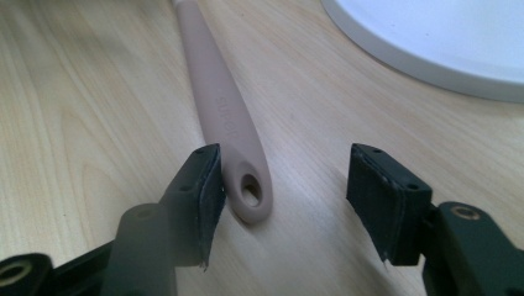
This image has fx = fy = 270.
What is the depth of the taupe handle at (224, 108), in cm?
12.6
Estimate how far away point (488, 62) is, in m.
0.125
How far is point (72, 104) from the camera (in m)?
0.150
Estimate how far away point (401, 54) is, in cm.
13.4
